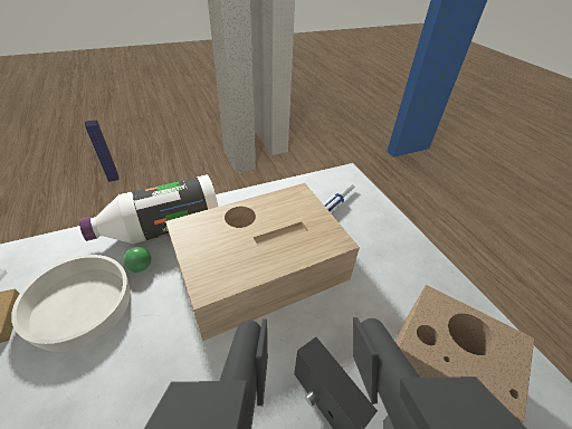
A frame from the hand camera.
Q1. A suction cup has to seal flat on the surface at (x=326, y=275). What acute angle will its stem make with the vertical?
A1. 90 deg

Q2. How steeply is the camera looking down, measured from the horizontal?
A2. 43 deg

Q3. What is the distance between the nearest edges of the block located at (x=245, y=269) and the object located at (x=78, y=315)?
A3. 6.0 cm

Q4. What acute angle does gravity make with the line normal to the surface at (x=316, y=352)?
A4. 0 deg

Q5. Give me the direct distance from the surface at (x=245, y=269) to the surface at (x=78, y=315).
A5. 20.1 cm

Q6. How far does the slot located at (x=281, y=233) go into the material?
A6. 0.6 cm

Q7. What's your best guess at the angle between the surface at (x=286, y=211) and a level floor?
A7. 0 deg

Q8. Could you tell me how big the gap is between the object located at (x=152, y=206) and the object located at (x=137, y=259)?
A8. 1.2 cm

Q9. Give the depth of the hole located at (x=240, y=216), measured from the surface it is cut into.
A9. 3.3 cm

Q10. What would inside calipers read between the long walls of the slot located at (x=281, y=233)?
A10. 1.8 cm

